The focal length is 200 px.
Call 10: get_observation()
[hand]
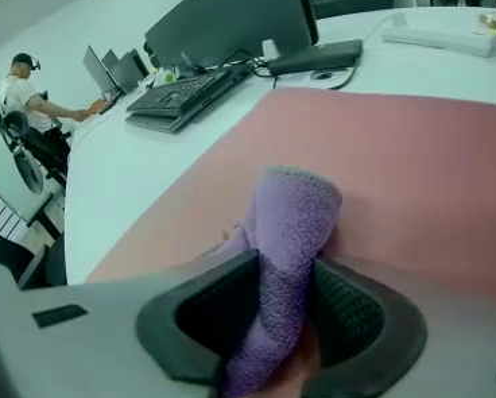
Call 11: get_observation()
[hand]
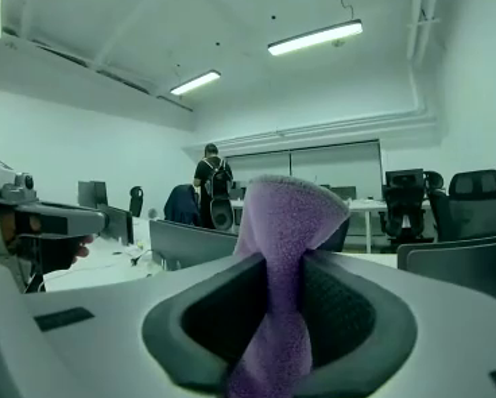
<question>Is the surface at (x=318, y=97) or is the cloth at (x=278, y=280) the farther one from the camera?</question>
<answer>It's the surface at (x=318, y=97).</answer>
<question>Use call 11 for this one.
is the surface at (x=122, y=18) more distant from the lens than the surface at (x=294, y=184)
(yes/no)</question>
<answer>yes</answer>
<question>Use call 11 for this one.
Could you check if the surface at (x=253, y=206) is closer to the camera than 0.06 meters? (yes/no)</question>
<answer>no</answer>
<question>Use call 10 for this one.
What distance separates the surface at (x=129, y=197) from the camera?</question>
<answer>I'd say 0.285 meters.</answer>
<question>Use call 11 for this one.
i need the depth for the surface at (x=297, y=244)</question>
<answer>It's about 0.100 meters away.</answer>
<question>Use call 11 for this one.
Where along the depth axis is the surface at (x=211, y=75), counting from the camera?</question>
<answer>Depth: 2.748 meters.</answer>
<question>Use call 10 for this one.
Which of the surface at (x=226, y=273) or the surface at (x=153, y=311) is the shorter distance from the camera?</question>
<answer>The surface at (x=153, y=311) is closer.</answer>
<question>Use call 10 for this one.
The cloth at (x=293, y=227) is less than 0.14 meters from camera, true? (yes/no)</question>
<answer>yes</answer>
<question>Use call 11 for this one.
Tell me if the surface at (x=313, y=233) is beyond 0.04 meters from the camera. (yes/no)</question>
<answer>yes</answer>
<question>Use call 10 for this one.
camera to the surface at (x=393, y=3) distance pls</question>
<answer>It's about 0.462 meters away.</answer>
